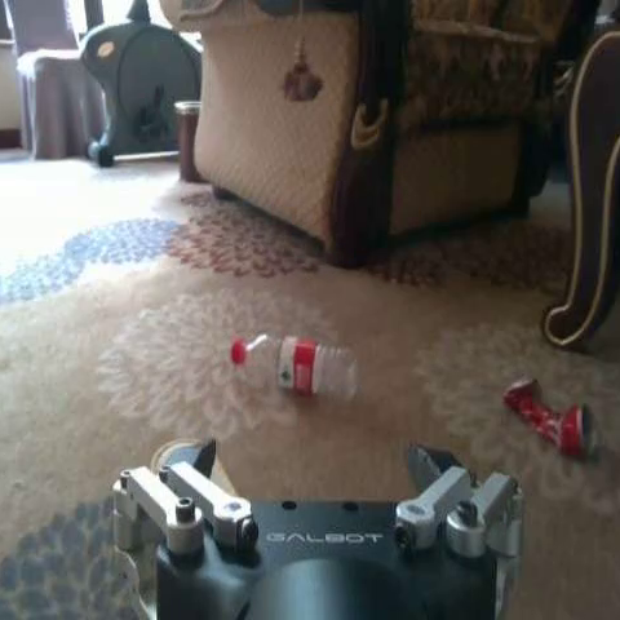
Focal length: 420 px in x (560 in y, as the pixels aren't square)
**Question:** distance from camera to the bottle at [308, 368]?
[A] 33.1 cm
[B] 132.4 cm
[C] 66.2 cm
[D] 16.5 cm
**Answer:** C

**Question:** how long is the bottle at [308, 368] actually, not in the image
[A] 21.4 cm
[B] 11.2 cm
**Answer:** A

